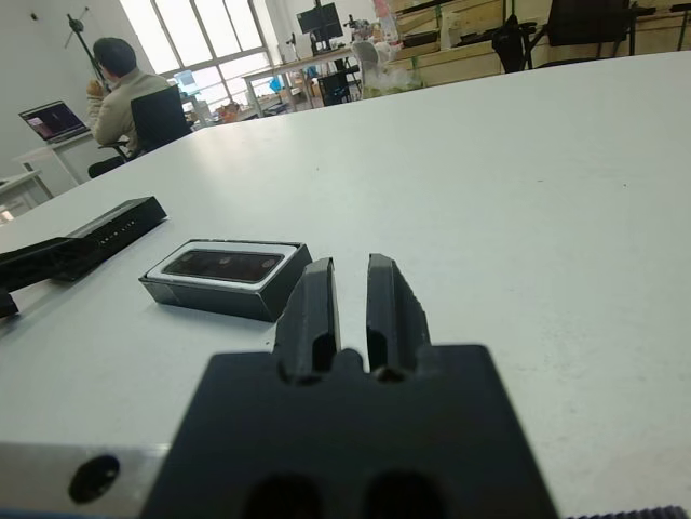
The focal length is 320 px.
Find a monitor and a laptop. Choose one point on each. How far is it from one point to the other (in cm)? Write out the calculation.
Monitor: pixel (321, 17), depth ≈ 327.9 cm
Laptop: pixel (49, 120), depth ≈ 214.9 cm
Offset across the image ≈ 237.5 cm
Depth offset = 327.9 - 214.9 = 113.0 cm
Distance = sqrt(offset across the image^2 + depth offset^2) = sqrt(237.5^2 + 113.0^2) = 263.0 cm
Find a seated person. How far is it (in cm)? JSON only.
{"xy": [124, 81], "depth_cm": 177.3}
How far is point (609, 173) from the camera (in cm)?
21.8
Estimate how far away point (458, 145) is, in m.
0.33
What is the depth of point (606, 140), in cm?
26.1
